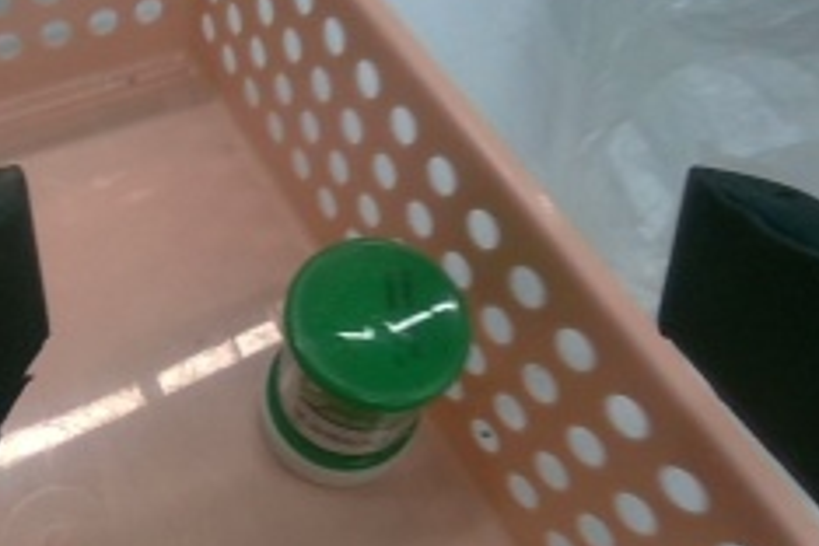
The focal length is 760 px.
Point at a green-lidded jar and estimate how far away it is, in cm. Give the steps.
Position in the image: (369, 362)
Endpoints: (286, 344), (449, 385)
Apparent span = √((449 - 286)² + (385 - 344)²) = 168 px
True span ≈ 3.3 cm
Distance = focal length × true span / apparent span = 760 × 3.3 / 168 = 14.9 cm
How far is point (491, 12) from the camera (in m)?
0.290
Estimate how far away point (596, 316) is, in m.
0.136
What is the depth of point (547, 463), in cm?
16.3
